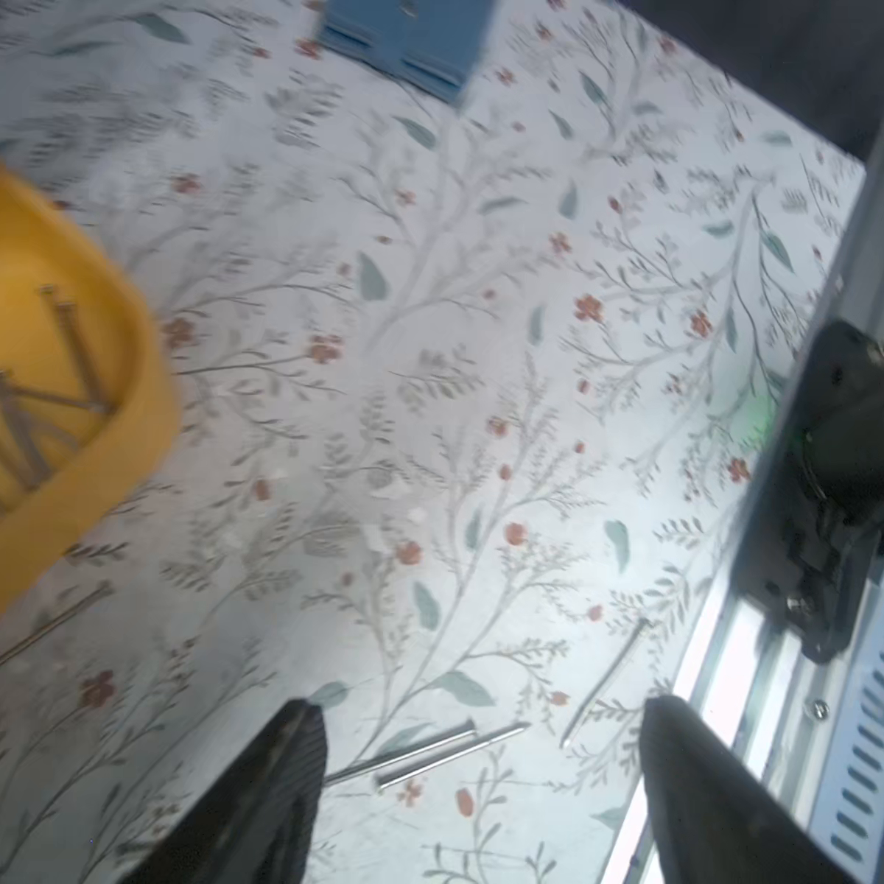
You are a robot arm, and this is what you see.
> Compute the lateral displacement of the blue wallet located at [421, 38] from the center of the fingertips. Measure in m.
0.036 meters to the left
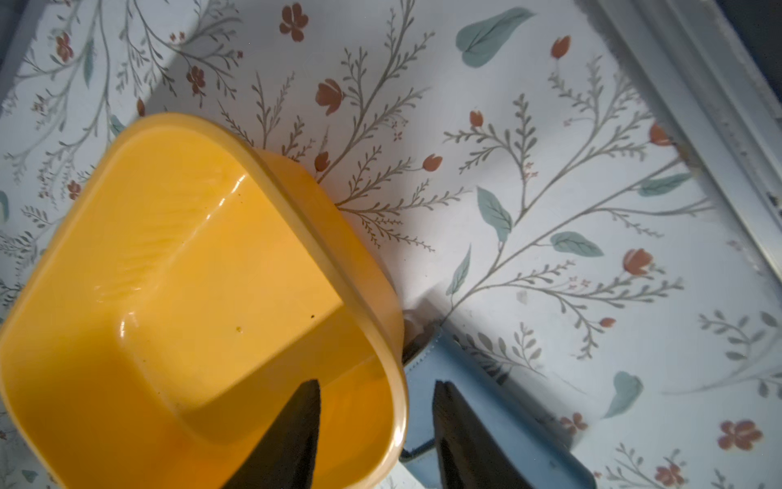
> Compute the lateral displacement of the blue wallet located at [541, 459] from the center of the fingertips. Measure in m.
0.083 meters to the right
